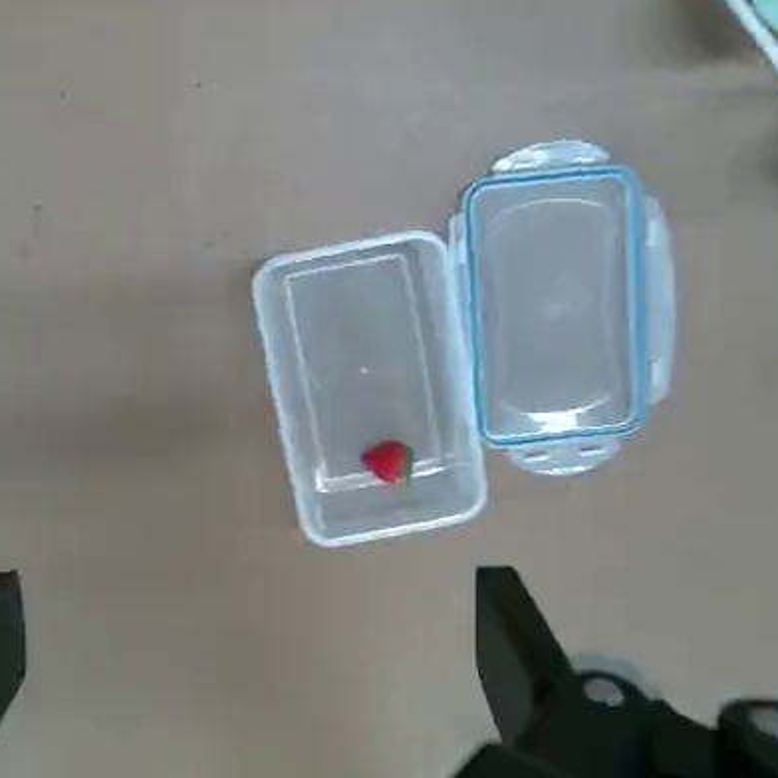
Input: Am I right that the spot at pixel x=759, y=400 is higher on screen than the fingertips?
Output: yes
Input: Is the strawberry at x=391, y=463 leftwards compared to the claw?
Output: no
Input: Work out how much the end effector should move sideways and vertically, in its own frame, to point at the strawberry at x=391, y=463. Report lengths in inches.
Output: right: 3.0 in, then down: 4.3 in
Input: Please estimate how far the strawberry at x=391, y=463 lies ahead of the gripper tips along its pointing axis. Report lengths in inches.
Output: about 15.9 in
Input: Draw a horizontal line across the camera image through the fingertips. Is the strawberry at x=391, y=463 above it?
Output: yes
